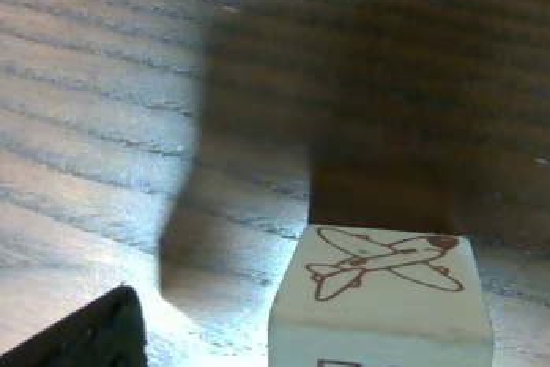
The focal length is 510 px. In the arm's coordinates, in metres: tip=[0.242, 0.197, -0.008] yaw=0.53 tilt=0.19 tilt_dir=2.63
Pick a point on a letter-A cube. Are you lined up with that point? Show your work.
Letter-A cube: at (379, 318)
Where the gripper would land: (347, 333)
Error right in the image ≈ 0.007 m
Error up in the image ≈ 0.018 m
Image right, in the arm's axes = (cos(yaw), sin(yaw)) = (cos(0.53), sin(0.53)) = (0.863, 0.506)
Image up, in the arm's axes = (-sin(yaw), cos(yaw)) = (-0.506, 0.863)
Move = error right × image right + error up × image up = 0.007 × (0.863, 0.506) + 0.018 × (-0.506, 0.863) = (-0.003, 0.019) m
Goal = tip + move = (0.242, 0.197) + (-0.003, 0.019) = (0.239, 0.216) m
Distance to move = √((-0.003)² + 0.019²) = 0.019 m
Lined up (within 0.02 m)? 0.019 < 0.02, so yes
